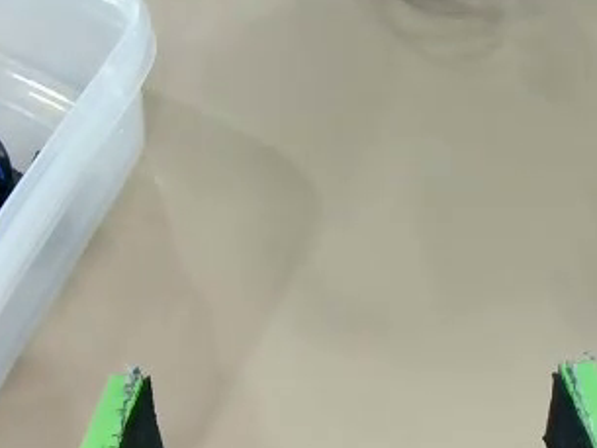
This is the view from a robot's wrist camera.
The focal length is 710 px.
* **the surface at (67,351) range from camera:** 14.3 inches
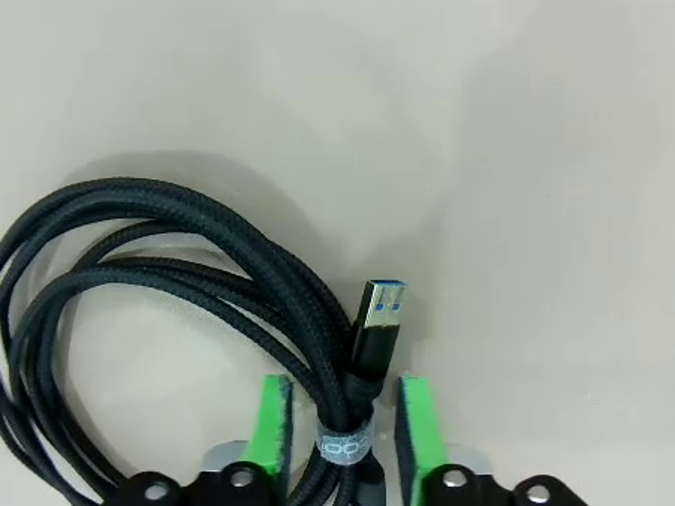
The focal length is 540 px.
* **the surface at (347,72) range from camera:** 5.3 inches
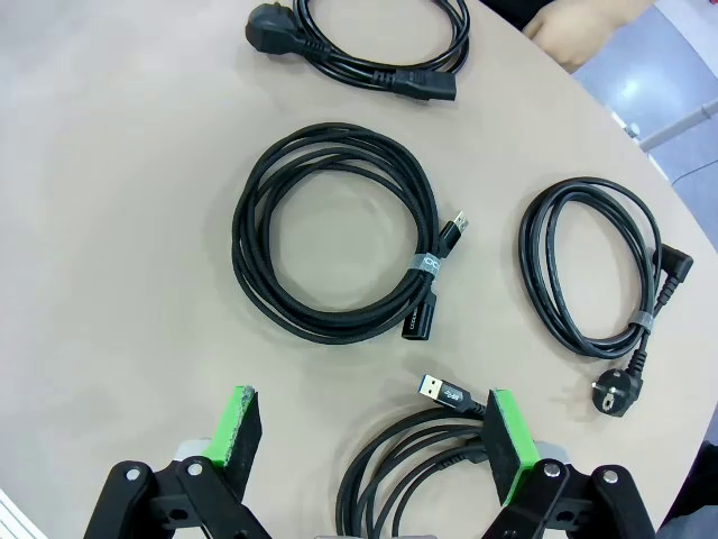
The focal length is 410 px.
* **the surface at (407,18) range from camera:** 11.8 inches
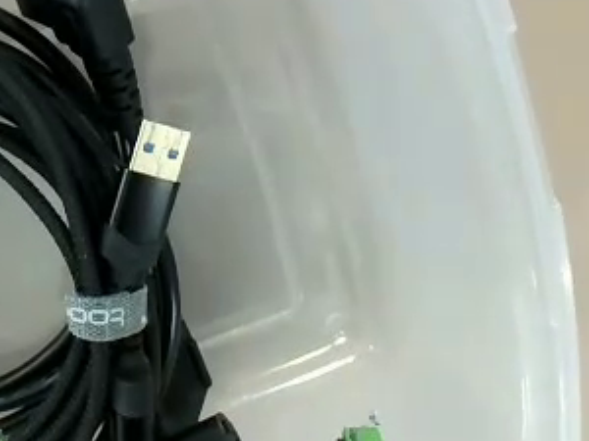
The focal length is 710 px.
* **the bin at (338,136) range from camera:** 8.9 inches
